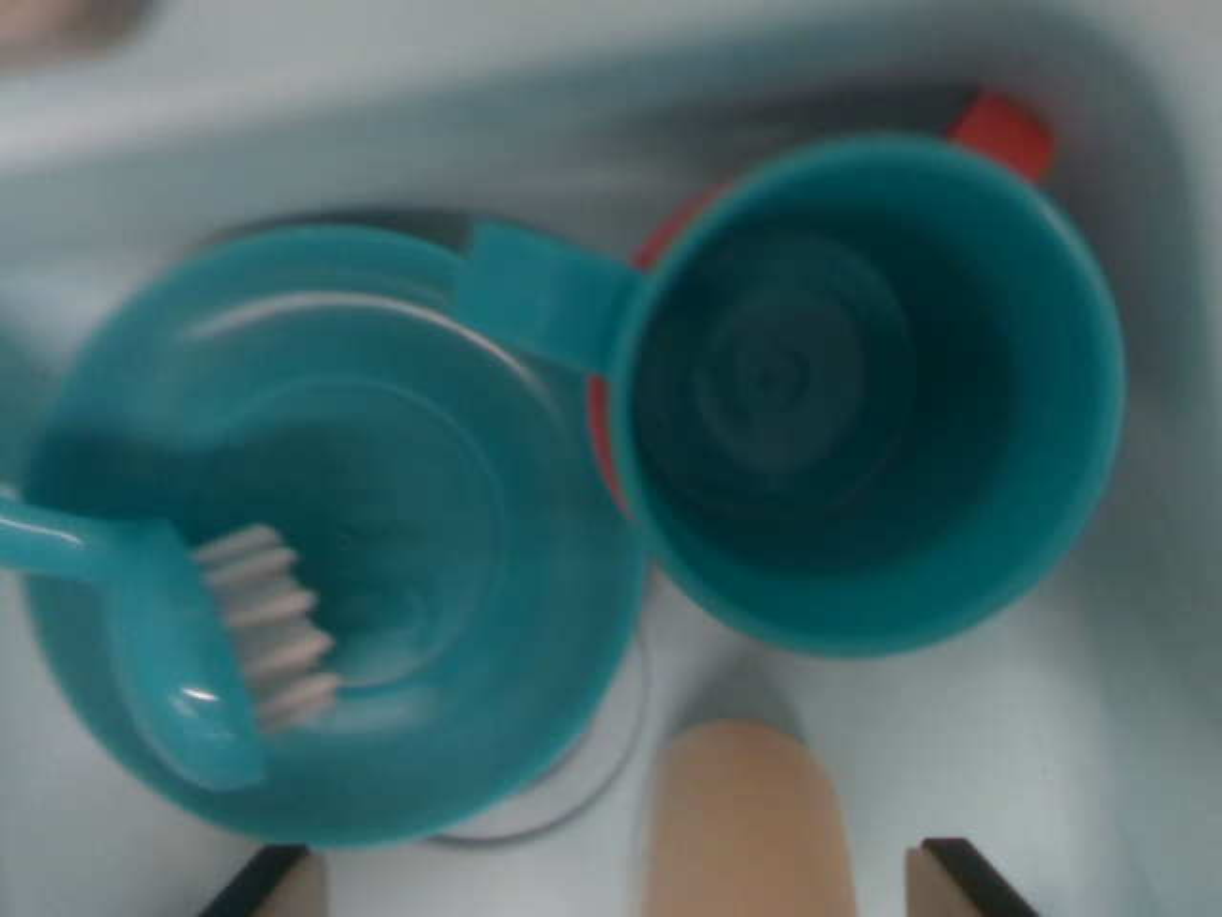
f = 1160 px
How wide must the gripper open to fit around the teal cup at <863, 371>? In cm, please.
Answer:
5.7 cm.
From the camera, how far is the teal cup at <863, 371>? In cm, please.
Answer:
16.9 cm.
